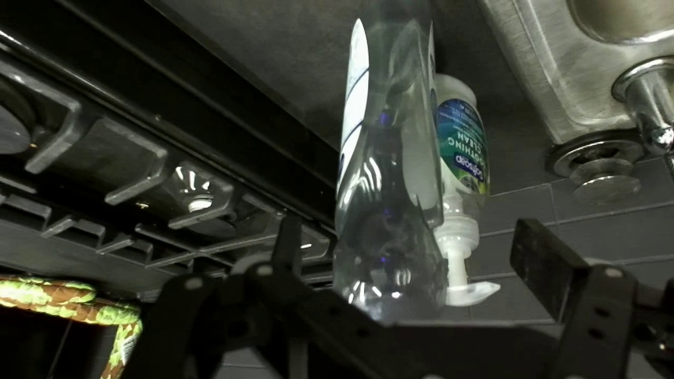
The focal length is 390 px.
- How far away does the bottle at (387,158) sit from the point where this was shot, in centimetres?
- 19.1 cm
- Looking at this photo, what's the depth of the point at (168,336), in centimetres?
- 8.6 cm
- Can you tell how far the point at (629,175) is from the camera, in centimetres?
- 34.3 cm
